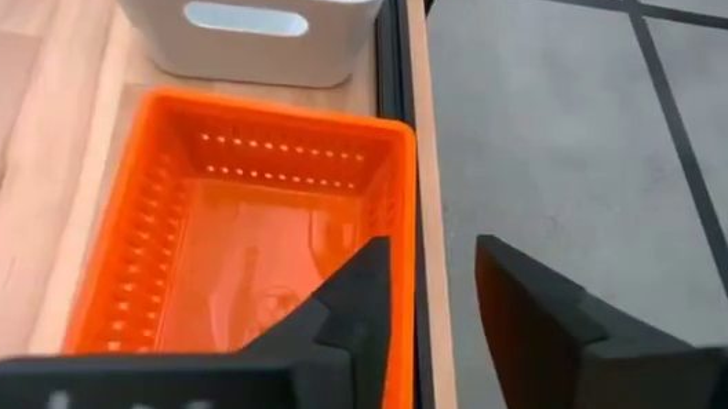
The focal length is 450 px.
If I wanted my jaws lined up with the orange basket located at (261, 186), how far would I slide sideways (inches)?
For the orange basket located at (261, 186): 3.4 inches left.
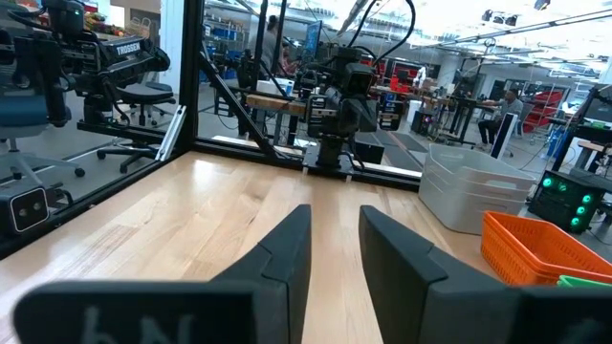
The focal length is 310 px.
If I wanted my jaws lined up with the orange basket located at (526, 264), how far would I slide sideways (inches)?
For the orange basket located at (526, 264): 11.3 inches right.
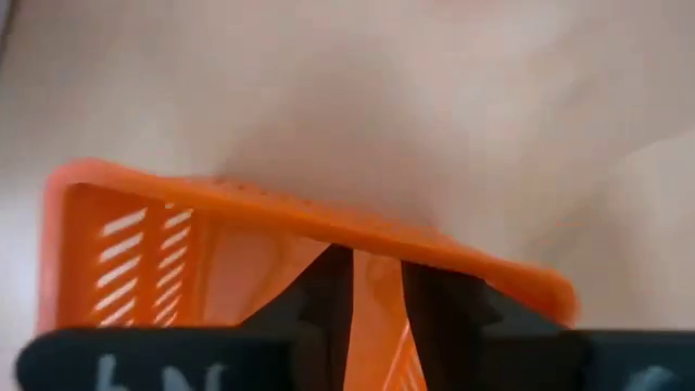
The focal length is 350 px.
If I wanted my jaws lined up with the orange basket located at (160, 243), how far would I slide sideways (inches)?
For the orange basket located at (160, 243): 2.8 inches left.
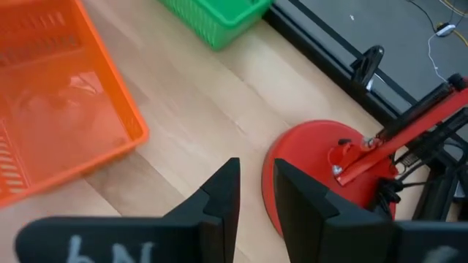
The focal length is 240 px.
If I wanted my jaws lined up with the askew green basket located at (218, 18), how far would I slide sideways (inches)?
For the askew green basket located at (218, 18): 1.0 inches left.
